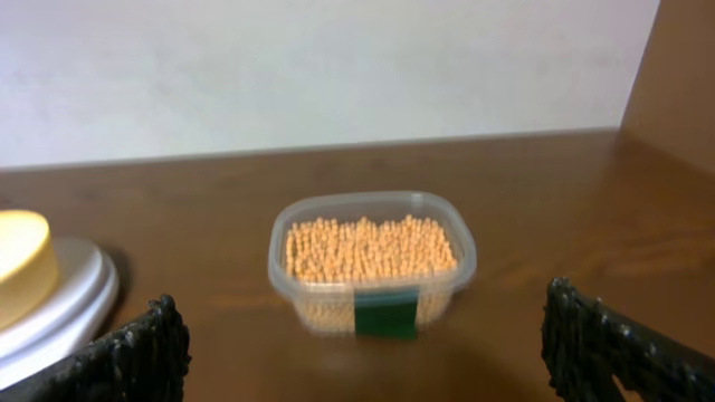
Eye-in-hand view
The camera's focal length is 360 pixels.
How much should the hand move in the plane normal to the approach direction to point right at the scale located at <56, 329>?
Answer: It's 22.9 cm to the left and 13.4 cm down.
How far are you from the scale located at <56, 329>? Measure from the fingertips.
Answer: 29.8 cm from the fingertips.
